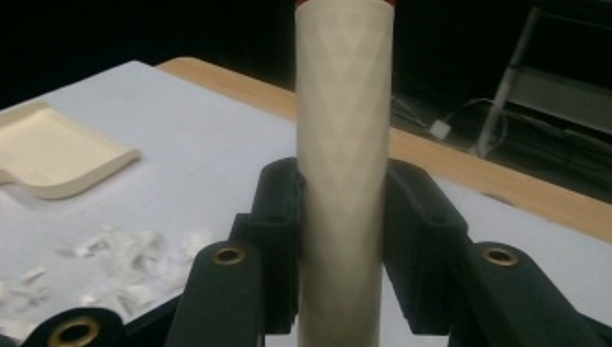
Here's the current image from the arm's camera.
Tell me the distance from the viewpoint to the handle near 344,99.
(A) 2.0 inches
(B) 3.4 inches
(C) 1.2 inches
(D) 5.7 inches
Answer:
B
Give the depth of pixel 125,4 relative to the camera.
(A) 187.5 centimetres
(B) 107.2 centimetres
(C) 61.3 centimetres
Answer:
B
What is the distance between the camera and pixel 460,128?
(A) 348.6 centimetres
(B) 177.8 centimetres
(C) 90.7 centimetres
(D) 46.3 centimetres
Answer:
B
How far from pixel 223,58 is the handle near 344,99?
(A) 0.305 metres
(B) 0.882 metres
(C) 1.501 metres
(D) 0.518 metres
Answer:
C
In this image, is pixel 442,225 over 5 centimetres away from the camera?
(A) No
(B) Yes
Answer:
B
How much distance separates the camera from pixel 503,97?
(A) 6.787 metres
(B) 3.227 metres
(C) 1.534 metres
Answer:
C
